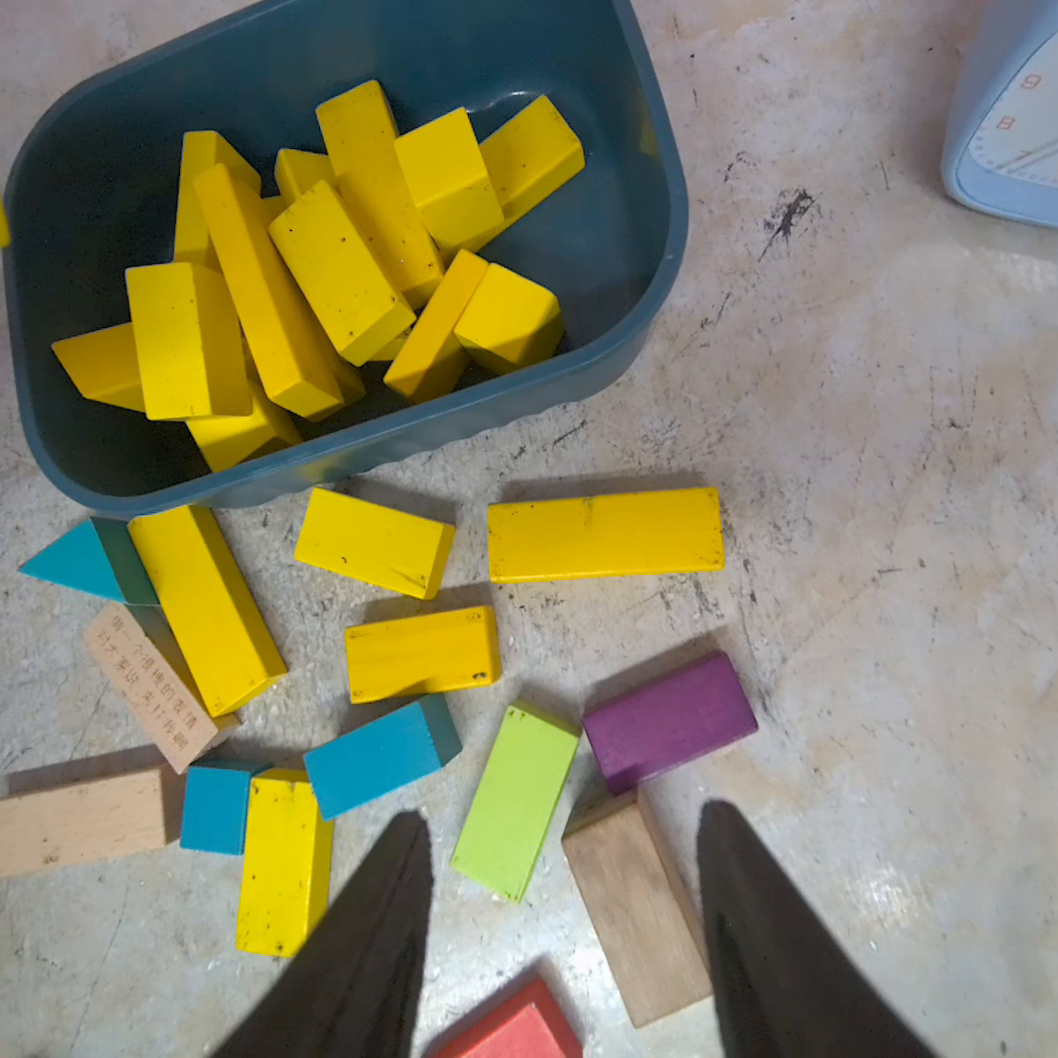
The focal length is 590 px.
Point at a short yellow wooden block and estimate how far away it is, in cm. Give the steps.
Pixel: (202, 589)
Edge pixels: (168, 622), (248, 587)
Span in the image = √((248 − 168)² + (622 − 587)²) = 87 px
Real span ≈ 3.5 cm
Depth = focal length × real span / span in the image = 590 × 3.5 / 87 = 23.7 cm
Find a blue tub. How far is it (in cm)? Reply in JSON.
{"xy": [243, 78], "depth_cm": 23.7}
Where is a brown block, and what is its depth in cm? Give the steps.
Pixel: (631, 887)
Edge pixels: (593, 925), (685, 889)
Span in the image = √((685 − 593)² + (925 − 889)²) = 99 px
Real span ≈ 3.3 cm
Depth = focal length × real span / span in the image = 590 × 3.3 / 99 = 19.7 cm
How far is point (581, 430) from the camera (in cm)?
25.2
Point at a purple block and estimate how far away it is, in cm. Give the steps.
Pixel: (684, 714)
Edge pixels: (595, 756), (741, 689)
Span in the image = √((741 − 595)² + (756 − 689)²) = 161 px
Real span ≈ 5.8 cm
Depth = focal length × real span / span in the image = 590 × 5.8 / 161 = 21.3 cm
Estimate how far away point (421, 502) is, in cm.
25.7
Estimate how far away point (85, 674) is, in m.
0.27
